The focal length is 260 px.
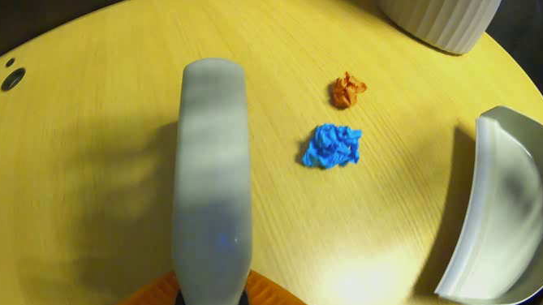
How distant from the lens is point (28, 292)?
117 mm

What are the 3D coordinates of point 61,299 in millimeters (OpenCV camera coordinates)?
(-158, 141, 125)

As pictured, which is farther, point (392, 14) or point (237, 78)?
point (392, 14)

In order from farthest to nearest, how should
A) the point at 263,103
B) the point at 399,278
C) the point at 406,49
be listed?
the point at 406,49 > the point at 263,103 > the point at 399,278

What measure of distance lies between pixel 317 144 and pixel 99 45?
0.999 ft

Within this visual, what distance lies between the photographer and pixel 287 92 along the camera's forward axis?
0.24 metres

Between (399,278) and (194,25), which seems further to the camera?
(194,25)

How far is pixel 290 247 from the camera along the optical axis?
172mm

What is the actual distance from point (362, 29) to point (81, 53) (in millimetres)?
378

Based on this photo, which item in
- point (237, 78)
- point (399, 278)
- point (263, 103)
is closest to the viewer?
point (237, 78)

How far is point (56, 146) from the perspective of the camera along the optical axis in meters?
0.19

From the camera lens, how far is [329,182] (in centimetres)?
19.8

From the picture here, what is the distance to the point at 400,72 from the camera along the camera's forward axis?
26.8 centimetres

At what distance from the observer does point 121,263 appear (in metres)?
0.15

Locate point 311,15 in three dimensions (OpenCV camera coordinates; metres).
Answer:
(0.065, -0.207, 0.307)

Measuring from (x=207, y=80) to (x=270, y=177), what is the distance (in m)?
0.10

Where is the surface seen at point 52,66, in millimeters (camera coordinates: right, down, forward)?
(-284, -136, 237)

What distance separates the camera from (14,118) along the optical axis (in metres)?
0.20

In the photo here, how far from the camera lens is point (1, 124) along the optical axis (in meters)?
0.19

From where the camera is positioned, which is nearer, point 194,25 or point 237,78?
point 237,78

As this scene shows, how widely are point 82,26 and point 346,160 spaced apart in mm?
419

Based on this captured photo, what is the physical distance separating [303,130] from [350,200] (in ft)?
0.25

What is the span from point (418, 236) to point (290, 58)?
22.7 centimetres
